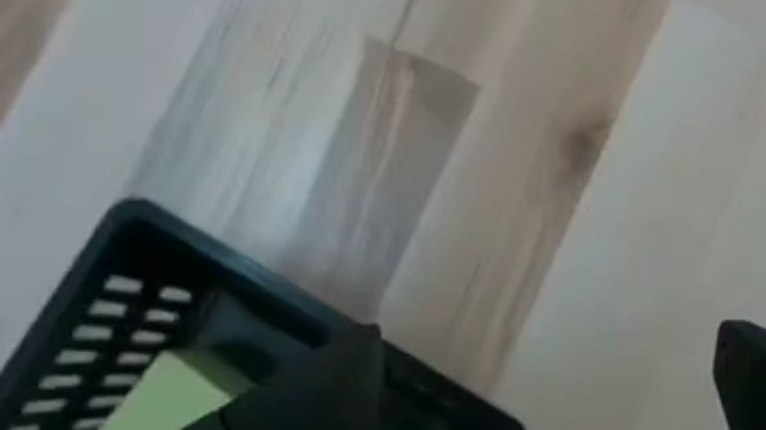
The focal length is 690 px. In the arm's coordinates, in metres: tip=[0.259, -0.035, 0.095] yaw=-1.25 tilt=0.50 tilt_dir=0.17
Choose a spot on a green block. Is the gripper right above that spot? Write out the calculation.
Green block: at (170, 403)
Where the gripper would land: (494, 345)
Error right in the picture ≈ -0.086 m
Error up in the picture ≈ -0.014 m
Picture right, in the arm's axes = (cos(yaw), sin(yaw)) = (cos(-1.25), sin(-1.25)) = (0.315, -0.949)
Picture up, in the arm's axes = (-sin(yaw), cos(yaw)) = (0.949, 0.315)
Move = error right × picture right + error up × picture up = -0.086 × (0.315, -0.949) + (-0.014) × (0.949, 0.315) = (-0.040, 0.077) m
New position = tip + move = (0.259, -0.035) + (-0.040, 0.077) = (0.219, 0.042) m
Distance to move = √((-0.040)² + 0.077²) = 0.087 m
Lined up (within 0.02 m)? 0.087 ≥ 0.02, so no
